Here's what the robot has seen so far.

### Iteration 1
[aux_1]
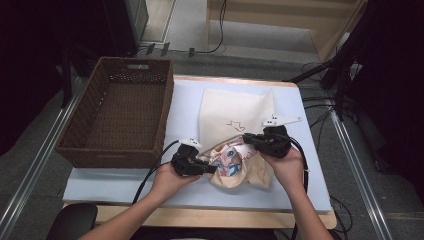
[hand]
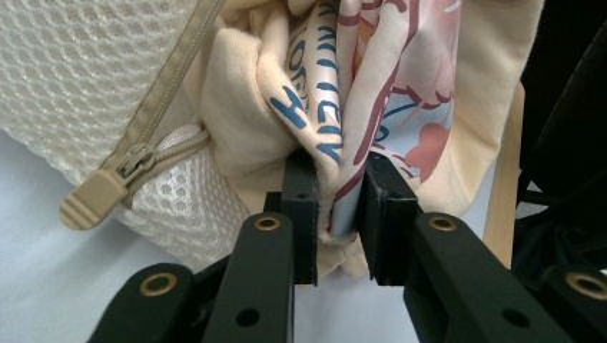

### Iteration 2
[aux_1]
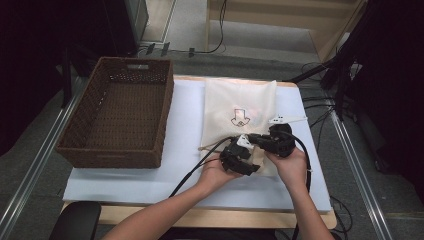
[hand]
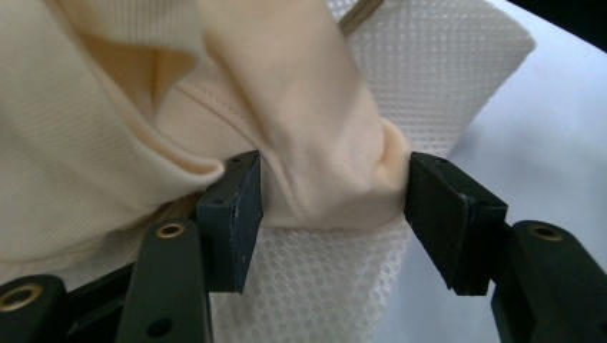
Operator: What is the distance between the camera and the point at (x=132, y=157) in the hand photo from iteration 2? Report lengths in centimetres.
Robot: 8.1
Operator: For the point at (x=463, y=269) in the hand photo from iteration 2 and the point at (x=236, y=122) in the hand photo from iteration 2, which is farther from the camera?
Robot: point at (x=236, y=122) in the hand photo from iteration 2
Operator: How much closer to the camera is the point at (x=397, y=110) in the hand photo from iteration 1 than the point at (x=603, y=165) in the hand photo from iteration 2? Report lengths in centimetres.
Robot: 7.2
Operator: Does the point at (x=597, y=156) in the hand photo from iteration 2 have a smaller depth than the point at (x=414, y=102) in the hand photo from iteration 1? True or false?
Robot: False
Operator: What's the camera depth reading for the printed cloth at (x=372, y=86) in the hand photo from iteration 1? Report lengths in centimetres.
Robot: 8.2
